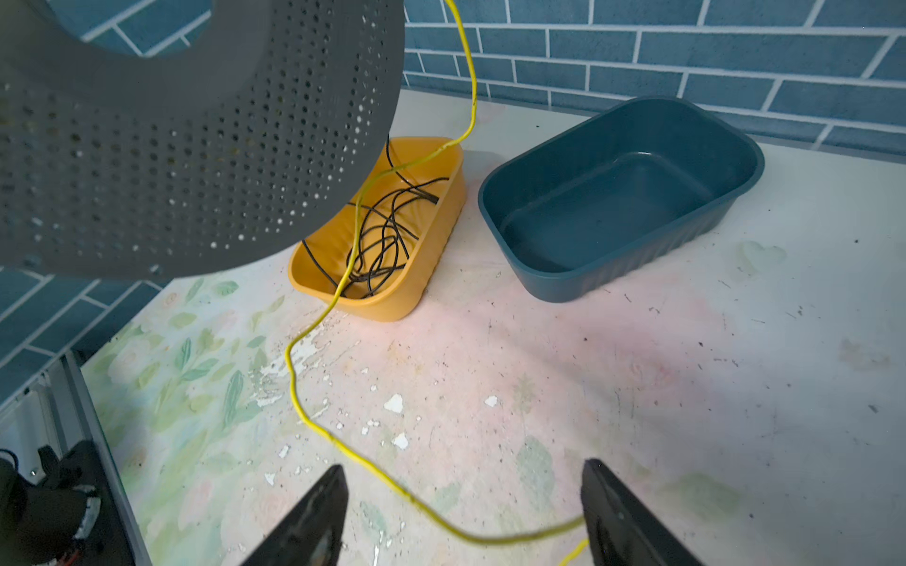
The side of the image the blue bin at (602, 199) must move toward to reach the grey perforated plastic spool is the left.
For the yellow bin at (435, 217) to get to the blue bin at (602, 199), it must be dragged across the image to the right.
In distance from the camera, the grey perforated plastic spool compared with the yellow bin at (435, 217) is closer.
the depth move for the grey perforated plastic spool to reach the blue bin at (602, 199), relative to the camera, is farther
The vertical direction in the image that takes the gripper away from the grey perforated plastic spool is down.
